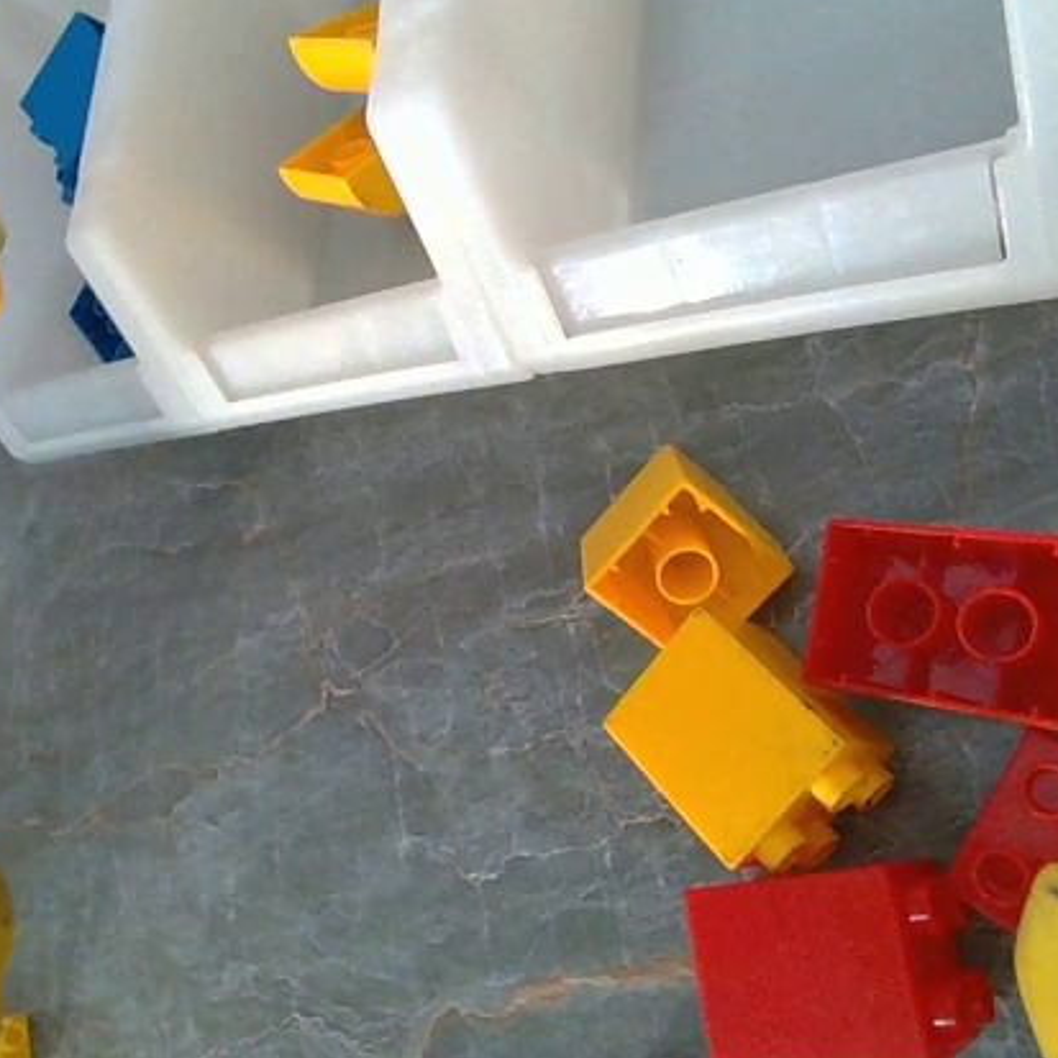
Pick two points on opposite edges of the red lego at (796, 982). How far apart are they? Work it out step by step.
Real span ≈ 4.4 cm
Edge pixels: (701, 994), (958, 963)
Span in the image = √((958 - 701)² + (994 - 963)²) = 259 px
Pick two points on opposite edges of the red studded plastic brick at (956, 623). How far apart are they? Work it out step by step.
Real span ≈ 3.1 cm
Edge pixels: (946, 708), (969, 530)
Span in the image = √((969 - 946)² + (708 - 530)²) = 179 px
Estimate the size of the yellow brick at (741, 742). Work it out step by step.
Real span ≈ 4.7 cm
Edge pixels: (654, 661), (832, 827)
Span in the image = √((832 - 654)² + (827 - 661)²) = 243 px
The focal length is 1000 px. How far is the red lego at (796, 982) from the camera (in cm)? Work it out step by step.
Distance = focal length · real span / span in the image = 1000 · 4.4 / 259 = 17.0 cm
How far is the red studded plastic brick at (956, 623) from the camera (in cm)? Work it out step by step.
Distance = focal length · real span / span in the image = 1000 · 3.1 / 179 = 17.3 cm
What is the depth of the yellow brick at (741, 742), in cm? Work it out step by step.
Distance = focal length · real span / span in the image = 1000 · 4.7 / 243 = 19.3 cm
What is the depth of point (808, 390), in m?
0.22
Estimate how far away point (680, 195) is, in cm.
25.0
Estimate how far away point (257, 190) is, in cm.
31.4
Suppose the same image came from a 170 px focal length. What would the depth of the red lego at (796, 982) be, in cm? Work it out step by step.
Distance = focal length · real span / span in the image = 170 · 4.4 / 259 = 2.9 cm
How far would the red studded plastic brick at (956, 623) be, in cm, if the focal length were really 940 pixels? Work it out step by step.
Distance = focal length · real span / span in the image = 940 · 3.1 / 179 = 16.3 cm
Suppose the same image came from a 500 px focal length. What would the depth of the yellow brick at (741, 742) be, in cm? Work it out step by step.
Distance = focal length · real span / span in the image = 500 · 4.7 / 243 = 9.7 cm
